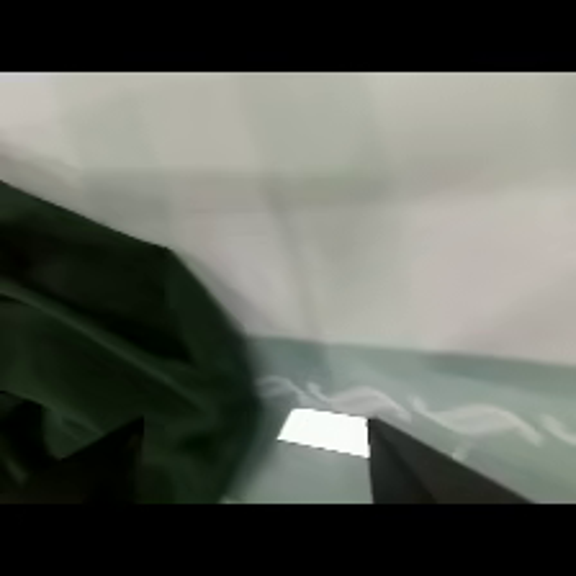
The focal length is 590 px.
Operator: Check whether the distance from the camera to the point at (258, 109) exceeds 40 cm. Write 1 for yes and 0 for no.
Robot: 0
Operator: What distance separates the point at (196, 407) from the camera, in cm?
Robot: 22.8
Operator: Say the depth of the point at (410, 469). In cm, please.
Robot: 15.7
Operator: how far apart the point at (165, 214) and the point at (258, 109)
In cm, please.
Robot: 5.8
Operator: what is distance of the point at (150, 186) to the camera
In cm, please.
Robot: 21.4
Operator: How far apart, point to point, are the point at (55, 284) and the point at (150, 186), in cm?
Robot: 6.1
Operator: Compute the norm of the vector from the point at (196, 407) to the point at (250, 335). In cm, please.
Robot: 3.8
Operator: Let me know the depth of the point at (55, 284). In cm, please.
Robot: 24.0
